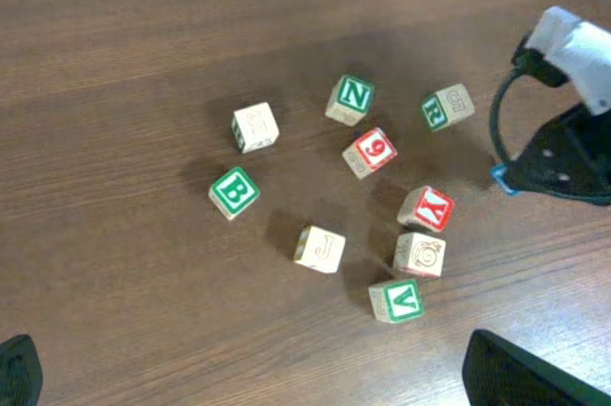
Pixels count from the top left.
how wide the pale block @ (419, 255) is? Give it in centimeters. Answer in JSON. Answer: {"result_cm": 3.9}
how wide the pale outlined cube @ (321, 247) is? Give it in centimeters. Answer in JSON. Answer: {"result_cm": 3.6}
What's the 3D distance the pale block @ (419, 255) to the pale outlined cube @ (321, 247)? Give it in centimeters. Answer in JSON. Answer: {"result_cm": 8.5}
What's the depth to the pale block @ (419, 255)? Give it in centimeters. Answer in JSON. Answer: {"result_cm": 36.5}
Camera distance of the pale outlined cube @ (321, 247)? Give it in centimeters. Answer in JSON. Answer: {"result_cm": 35.3}
